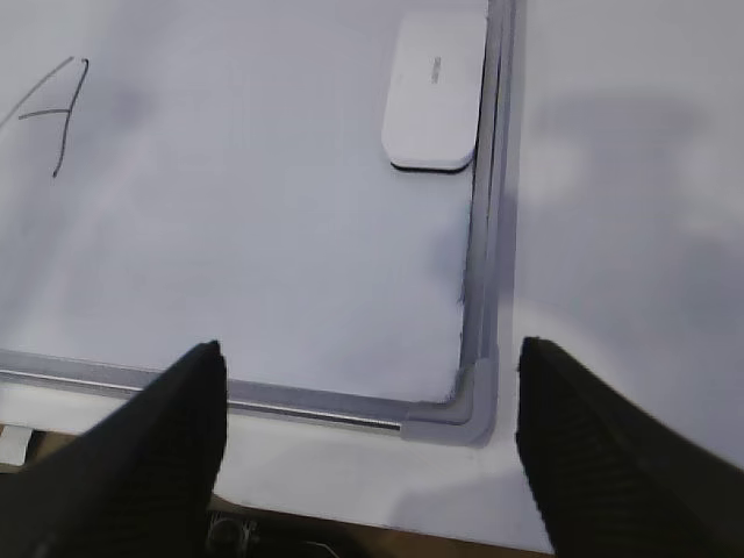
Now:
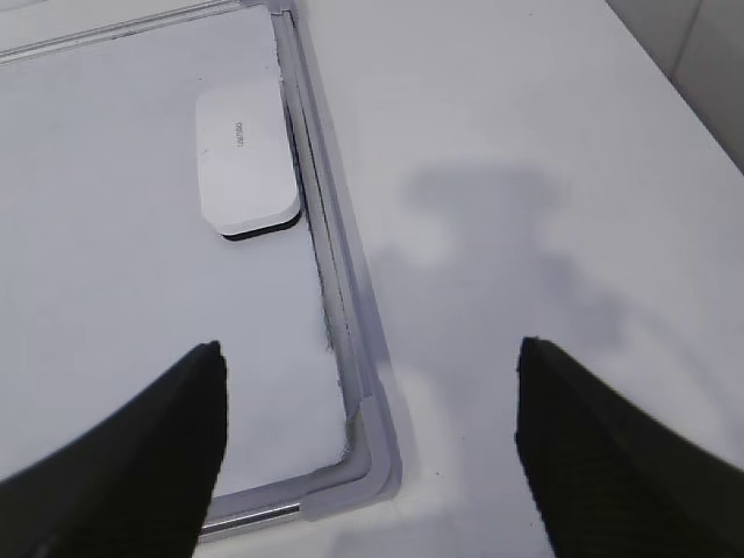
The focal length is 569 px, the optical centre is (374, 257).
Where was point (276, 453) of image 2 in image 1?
[390, 375]
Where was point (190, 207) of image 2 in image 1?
[369, 126]
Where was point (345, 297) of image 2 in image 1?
[488, 259]
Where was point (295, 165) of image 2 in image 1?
[479, 115]
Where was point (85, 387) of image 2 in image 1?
[249, 262]
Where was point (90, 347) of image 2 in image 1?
[259, 228]
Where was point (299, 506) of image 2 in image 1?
[400, 426]
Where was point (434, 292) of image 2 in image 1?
[573, 281]
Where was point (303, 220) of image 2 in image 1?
[469, 170]
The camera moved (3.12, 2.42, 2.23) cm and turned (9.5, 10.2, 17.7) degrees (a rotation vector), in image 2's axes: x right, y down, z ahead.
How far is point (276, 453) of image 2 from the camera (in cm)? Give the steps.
In image 1: (390, 375)
Lens distortion: small
Corrected for the turn = (390, 375) rotated by (-9.5, -10.2, -17.7) degrees = (340, 482)
Disparity in x = 340 − 276 = 64 px
Pixels from centre = 340 − 374 = -34 px
Depth = (focal length × move right − pixels from centre × move ahead) ÷ disparity = (569 × 3.12 − (-34) × 2.23) ÷ 64 = (1775.28 − (-75.82)) ÷ 64 = 1851.1 ÷ 64 = 28.9 cm
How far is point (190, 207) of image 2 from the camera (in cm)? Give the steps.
In image 1: (369, 126)
Lens distortion: small
Corrected for the turn = (369, 126) rotated by (-9.5, -10.2, -17.7) degrees = (244, 243)
Disparity in x = 244 − 190 = 54 px
Pixels from centre = 244 − 374 = -130 px
Depth = (focal length × move right − pixels from centre × move ahead) ÷ disparity = (569 × 3.12 − (-130) × 2.23) ÷ 54 = (1775.28 − (-289.9)) ÷ 54 = 2065.18 ÷ 54 = 38.2 cm
